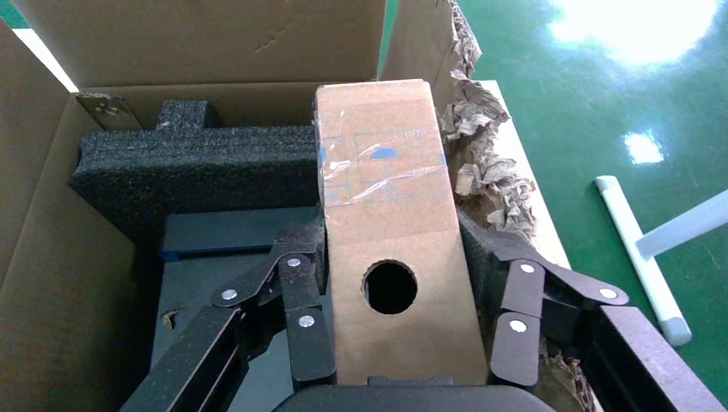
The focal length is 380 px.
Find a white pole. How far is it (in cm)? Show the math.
Location: (673, 325)
Edge pixels: (601, 176), (683, 344)
Span in the image = sqrt((683 - 601)**2 + (344 - 176)**2) = 187 px
Physical span ~ 54.4 cm
Depth = focal length * physical span / span in the image = 380 * 54.4 / 187 = 110.5 cm
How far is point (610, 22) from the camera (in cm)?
168.9
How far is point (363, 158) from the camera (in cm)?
14.6
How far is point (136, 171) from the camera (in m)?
0.304
